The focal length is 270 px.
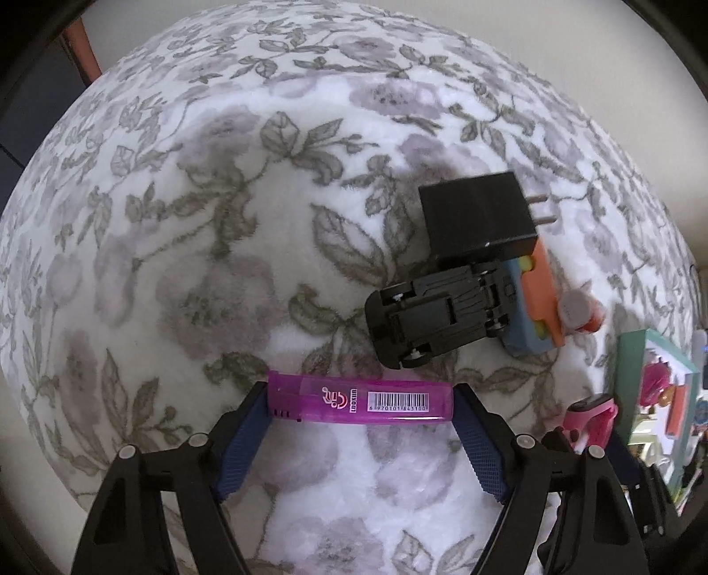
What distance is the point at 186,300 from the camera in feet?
0.399

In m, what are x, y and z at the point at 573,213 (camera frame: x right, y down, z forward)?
(0.175, -0.079, 0.160)

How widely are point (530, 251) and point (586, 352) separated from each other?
0.103 m

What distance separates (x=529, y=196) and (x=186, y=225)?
0.744ft

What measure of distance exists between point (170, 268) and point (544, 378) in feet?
0.747

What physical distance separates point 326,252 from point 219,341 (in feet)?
0.229

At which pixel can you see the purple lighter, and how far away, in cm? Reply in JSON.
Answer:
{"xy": [361, 403], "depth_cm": 10.3}

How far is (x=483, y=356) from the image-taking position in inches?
5.22

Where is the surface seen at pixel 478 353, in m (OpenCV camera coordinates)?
(0.063, 0.022, 0.133)

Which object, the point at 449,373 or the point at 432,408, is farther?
the point at 449,373

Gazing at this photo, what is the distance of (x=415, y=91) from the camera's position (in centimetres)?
16.2

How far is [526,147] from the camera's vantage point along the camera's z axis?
0.543 ft

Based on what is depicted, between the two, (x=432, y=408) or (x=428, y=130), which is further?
(x=428, y=130)

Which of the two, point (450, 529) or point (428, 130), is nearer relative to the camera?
point (450, 529)

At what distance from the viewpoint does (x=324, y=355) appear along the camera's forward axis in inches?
4.91

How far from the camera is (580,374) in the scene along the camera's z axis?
13.8 cm

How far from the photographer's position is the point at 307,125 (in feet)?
0.483

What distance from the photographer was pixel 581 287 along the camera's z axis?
0.489 ft
